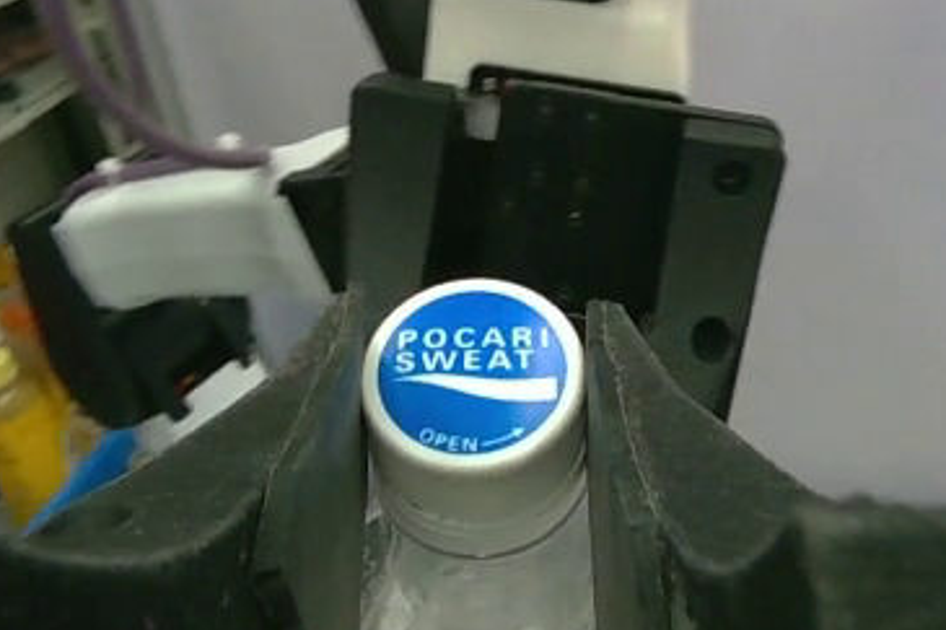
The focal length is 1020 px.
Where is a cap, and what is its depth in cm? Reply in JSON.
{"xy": [460, 442], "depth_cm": 11.8}
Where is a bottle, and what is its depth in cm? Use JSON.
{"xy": [16, 416], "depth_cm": 77.6}
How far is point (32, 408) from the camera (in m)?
0.789
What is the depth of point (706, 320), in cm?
20.6
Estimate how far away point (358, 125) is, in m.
0.209
